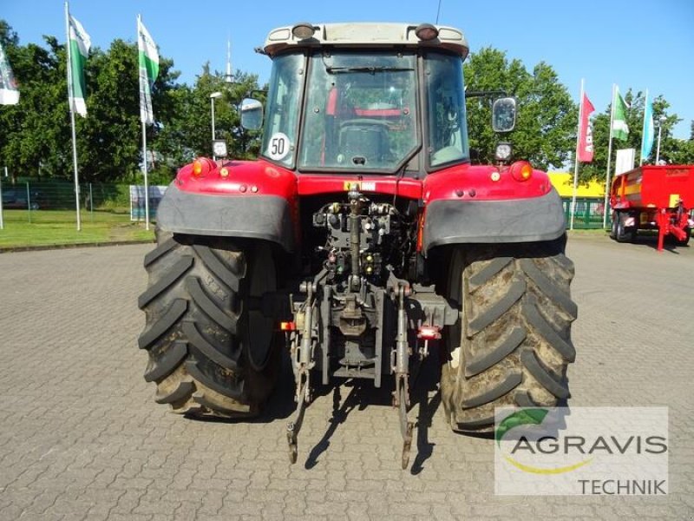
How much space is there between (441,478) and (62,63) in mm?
38987

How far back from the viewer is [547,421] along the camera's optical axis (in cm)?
359

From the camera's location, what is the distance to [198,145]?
46844 mm

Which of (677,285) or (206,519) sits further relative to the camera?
(677,285)

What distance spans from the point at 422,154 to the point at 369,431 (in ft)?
6.48

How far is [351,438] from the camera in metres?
3.85

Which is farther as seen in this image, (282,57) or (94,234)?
(94,234)

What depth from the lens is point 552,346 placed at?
3385mm

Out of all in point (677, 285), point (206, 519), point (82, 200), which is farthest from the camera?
point (82, 200)

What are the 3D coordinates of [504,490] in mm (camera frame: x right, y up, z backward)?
(869, -1266, -3240)

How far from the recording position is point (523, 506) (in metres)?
3.07

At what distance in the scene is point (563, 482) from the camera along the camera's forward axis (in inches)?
132

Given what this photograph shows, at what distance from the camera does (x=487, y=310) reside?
343 cm

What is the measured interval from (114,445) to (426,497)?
1.96 m

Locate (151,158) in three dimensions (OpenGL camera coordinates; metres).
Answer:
(-14.08, 7.34, -42.28)

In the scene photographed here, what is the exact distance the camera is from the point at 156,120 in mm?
38594

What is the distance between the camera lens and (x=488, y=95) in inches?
207

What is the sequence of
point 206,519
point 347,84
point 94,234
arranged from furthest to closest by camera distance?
1. point 94,234
2. point 347,84
3. point 206,519

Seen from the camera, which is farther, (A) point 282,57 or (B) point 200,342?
(A) point 282,57

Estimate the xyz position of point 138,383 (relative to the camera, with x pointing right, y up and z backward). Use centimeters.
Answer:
(-174, -102, -490)

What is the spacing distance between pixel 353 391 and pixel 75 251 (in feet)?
42.8

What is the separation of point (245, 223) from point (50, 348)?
144 inches

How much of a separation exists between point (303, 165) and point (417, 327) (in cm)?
149
